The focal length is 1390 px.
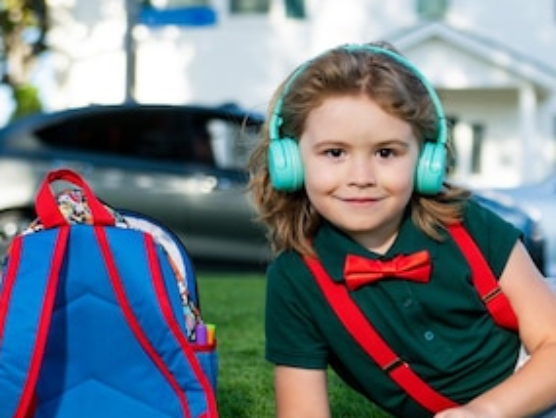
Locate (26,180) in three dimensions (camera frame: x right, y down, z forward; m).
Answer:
(-2.30, -0.26, 13.07)

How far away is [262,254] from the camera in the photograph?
13.5 metres

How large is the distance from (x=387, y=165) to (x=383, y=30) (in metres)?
23.2

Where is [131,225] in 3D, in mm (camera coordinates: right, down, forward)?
(-422, 48, 4092)

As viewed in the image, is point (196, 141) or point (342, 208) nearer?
point (342, 208)

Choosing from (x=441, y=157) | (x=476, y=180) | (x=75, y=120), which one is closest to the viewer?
(x=441, y=157)

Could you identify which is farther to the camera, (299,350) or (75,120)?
(75,120)

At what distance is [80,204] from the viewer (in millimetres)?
3941

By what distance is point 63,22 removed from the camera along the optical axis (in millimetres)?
27071

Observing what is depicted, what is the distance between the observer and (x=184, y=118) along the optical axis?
13.7 m

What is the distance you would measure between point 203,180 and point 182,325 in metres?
9.78

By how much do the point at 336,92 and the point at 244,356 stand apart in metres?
2.97

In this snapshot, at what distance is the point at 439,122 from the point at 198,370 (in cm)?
91

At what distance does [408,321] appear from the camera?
353cm

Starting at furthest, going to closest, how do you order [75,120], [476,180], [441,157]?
1. [476,180]
2. [75,120]
3. [441,157]

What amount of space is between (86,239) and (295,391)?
0.69m

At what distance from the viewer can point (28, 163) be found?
13163 millimetres

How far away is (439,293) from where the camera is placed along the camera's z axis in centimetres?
353

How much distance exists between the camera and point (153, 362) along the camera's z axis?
3.78 metres

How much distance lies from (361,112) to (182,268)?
84 centimetres

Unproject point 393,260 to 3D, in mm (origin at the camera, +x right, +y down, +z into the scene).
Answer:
(290, 131, 3505)

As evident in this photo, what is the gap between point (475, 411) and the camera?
3.28m

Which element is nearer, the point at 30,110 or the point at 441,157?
the point at 441,157
